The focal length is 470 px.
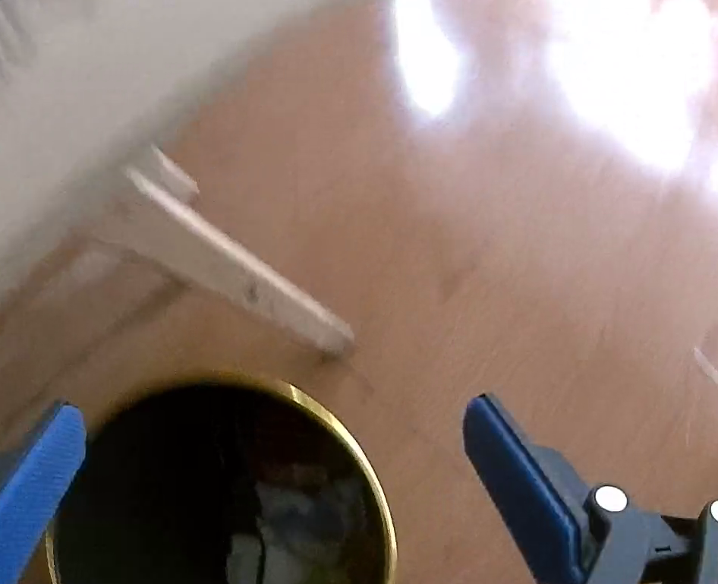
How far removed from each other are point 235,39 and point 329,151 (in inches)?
24.63

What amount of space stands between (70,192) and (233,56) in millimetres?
80

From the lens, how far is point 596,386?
0.545m

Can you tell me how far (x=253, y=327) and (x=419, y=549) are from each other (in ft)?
1.206

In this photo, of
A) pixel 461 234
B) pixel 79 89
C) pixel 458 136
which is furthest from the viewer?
pixel 458 136

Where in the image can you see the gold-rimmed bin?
[379, 506]

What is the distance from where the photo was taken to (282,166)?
76.8 cm

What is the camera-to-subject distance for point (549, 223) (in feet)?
2.162

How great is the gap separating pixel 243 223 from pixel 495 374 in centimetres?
44.4

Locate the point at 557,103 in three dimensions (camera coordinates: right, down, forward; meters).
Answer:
(0.387, -0.342, 0.771)

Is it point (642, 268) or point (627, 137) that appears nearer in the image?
point (642, 268)

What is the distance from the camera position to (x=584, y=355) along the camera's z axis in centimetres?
56.5

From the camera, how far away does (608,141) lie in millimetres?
720

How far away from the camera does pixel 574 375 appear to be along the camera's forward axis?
0.556m

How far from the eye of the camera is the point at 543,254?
638 mm

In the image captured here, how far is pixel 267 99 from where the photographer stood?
0.860m

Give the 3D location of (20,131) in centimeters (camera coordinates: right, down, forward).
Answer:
(-15.7, -7.6, 16.8)

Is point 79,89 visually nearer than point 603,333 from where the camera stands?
Yes

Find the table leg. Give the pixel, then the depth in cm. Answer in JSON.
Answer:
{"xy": [243, 286], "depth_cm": 38.7}
